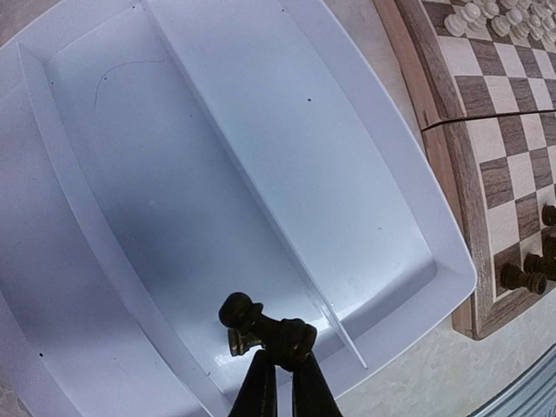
### Which of pixel (x=216, y=139) and pixel (x=337, y=390) is at the front, depth-wise?
A) pixel (x=337, y=390)
B) pixel (x=216, y=139)
A

### Need depth of pixel (x=162, y=260) from the camera.
A) 46 centimeters
B) 9 centimeters
C) 16 centimeters
D) 27 centimeters
C

### Please tell me the depth of pixel (x=179, y=108) as seen from the camera.
A) 16 centimeters
B) 8 centimeters
A

